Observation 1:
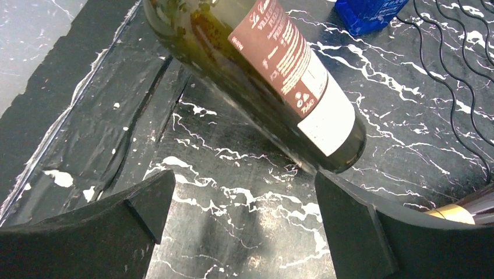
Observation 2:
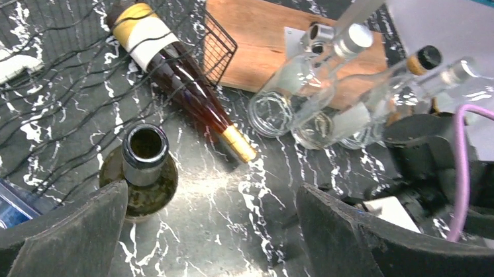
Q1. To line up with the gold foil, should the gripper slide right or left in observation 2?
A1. left

